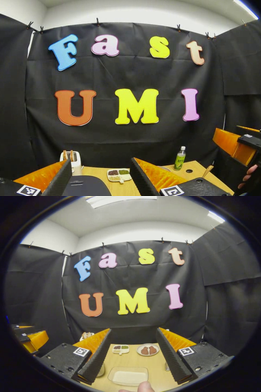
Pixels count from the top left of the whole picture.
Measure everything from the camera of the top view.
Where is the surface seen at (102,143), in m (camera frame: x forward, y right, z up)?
(0.868, -0.195, -0.383)

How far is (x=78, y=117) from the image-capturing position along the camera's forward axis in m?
0.859

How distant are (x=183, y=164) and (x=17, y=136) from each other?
1280mm

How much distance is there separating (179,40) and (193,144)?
38.78 inches

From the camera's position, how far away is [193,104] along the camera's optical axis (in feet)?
3.032

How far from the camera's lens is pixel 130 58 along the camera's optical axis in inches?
37.00

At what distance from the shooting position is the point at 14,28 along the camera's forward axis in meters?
0.523

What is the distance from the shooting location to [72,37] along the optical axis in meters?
0.875

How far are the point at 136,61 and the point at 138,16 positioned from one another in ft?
2.009

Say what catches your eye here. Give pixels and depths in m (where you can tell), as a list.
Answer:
- white toaster (72,160)
- small divided dish (119,175): 0.659 m
- green bottle (179,159): 0.708 m

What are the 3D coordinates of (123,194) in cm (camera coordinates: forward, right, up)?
(47.3, -0.1, -55.0)

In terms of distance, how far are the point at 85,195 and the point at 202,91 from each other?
104.7 cm

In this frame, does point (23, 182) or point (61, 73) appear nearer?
point (23, 182)

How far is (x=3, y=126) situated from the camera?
0.511 meters

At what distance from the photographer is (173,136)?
91.8 centimetres

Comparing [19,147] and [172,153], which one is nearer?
[19,147]

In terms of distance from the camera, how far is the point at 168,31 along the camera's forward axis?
981mm

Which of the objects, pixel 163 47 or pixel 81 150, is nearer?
pixel 81 150
